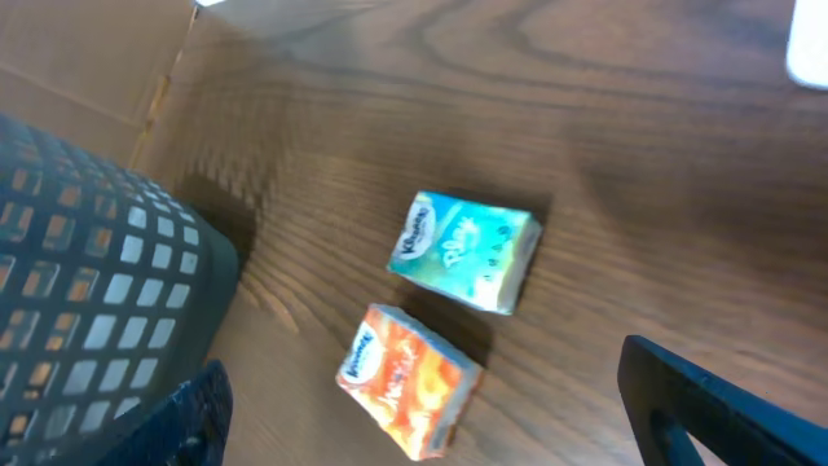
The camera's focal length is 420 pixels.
**Question:** Looking from the bottom of the picture upward, is the orange pack at (406,374) seen later than the teal pack at (467,241)?
**Answer:** no

**Question:** Which side should I shove the grey basket at (119,267) from, left or right, so it slides out of the frame across the more distant side edge?
**Answer:** left

**Question:** If the camera had to face the grey basket at (119,267) squarely, which way would it rotate, left or right?
**Answer:** left

